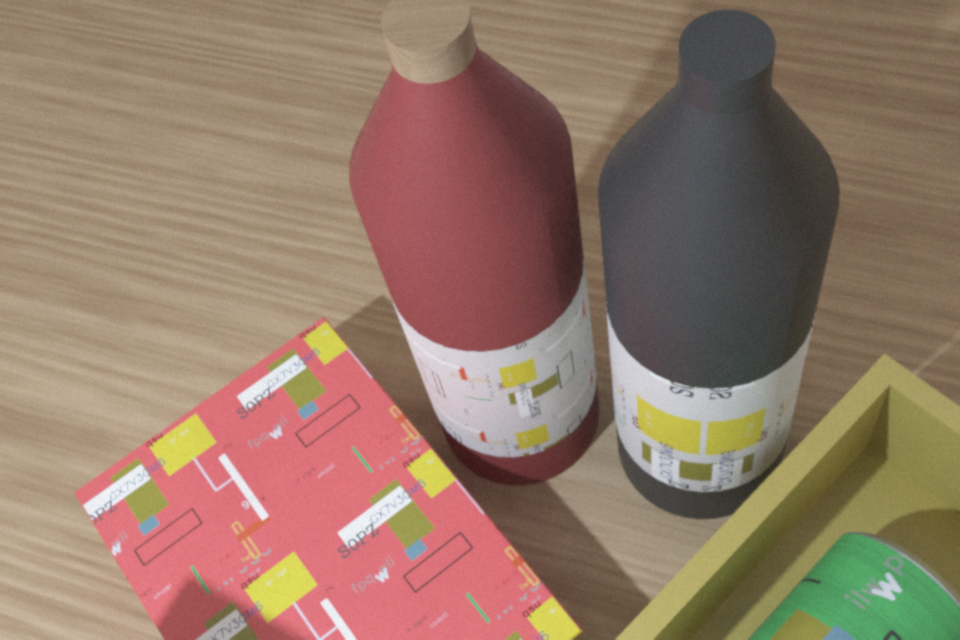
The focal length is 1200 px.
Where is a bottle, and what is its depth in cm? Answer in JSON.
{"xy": [480, 246], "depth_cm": 44.5}
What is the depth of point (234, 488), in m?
0.60
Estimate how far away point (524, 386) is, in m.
0.55
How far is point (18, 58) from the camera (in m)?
0.86
